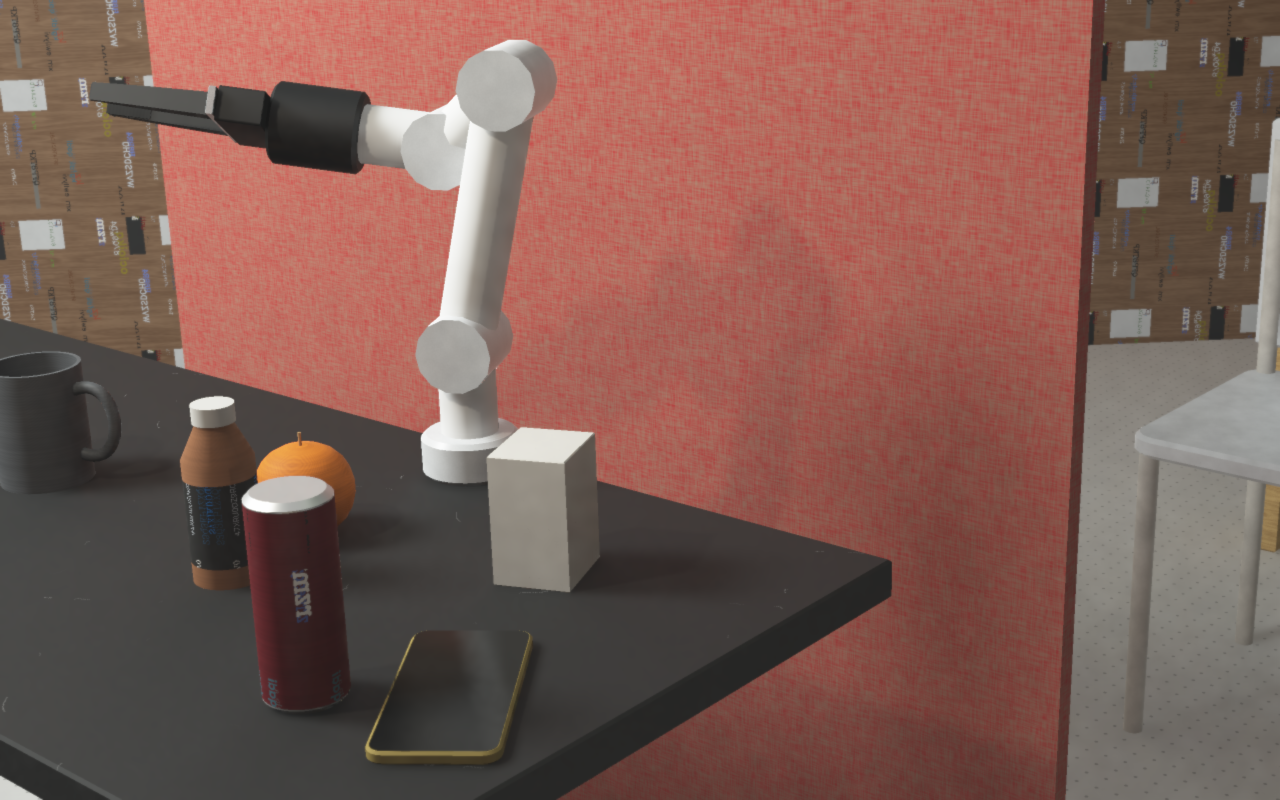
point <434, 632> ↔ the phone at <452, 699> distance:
0.3 feet
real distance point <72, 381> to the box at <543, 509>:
1.5 feet
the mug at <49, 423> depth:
4.6 feet
